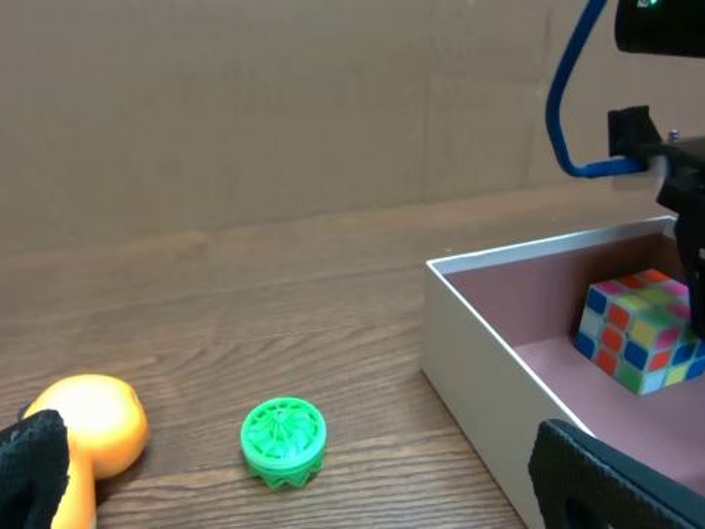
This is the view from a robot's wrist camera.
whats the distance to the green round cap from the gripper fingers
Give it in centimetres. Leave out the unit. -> 19.9
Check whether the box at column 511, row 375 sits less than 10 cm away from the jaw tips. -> No
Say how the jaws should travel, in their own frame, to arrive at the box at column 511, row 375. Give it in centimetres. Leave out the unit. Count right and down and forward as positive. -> [10.3, 7.9, 11.5]
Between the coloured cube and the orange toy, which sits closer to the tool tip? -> orange toy
